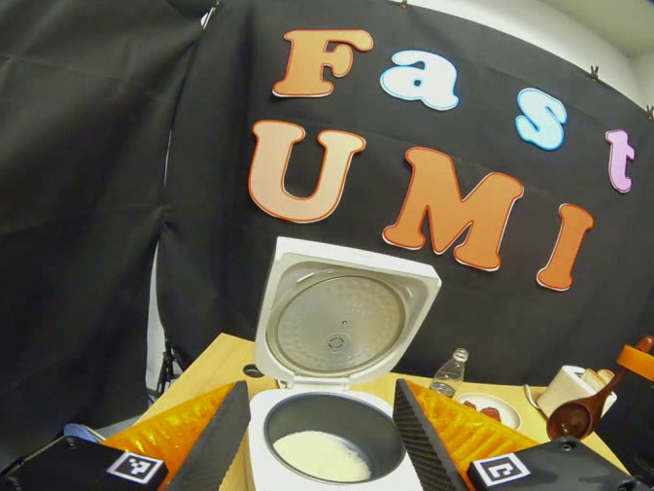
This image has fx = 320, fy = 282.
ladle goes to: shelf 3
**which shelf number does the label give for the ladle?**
shelf 3

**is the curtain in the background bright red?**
no, it's black

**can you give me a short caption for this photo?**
a gripper reaches toward an open rice cooker on a wooden table, with big colorful letters on a black curtain behind it.

**the spot at pixel (558, 347) further from lens than the spot at pixel (292, 258)
(yes/no)**
yes

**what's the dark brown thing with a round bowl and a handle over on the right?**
it's a brown ladle or big spoon.

**Which has the larger depth value, the white rice cooker at (331, 481) or the spot at pixel (202, 420)?**
It would be the white rice cooker at (331, 481).

**Give me the direct distance from the spot at pixel (465, 121) to the white rice cooker at (331, 481).**
94.1 cm

**Camera distance of the spot at pixel (465, 121)?**
That's 75.4 cm.

